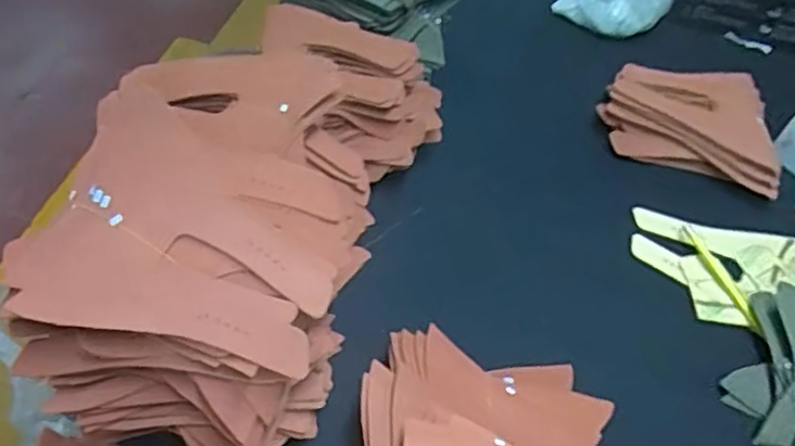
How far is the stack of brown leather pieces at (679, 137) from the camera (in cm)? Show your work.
Edge pixels: (596, 108), (779, 160)
Physical size ≈ 23.1 cm
Size in the image = √((779 − 596)² + (160 − 108)²) = 190 px
Focal length ≈ 670 px
Distance from the camera = focal length × physical size / size in the image = 670 × 23.1 / 190 = 81.5 cm
